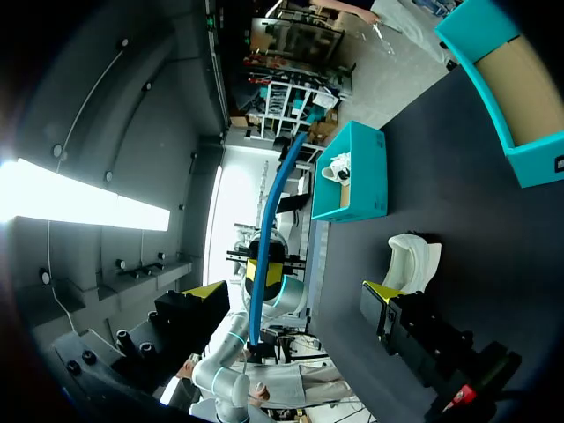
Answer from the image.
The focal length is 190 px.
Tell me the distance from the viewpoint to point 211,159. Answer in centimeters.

Approx. 457.9 cm

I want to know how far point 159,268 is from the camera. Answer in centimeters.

Approx. 297.1 cm

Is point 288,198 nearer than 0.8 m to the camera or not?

No

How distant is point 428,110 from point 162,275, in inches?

Approx. 159.9 in

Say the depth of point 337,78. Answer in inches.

Approx. 100.6 in

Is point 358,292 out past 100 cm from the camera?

No

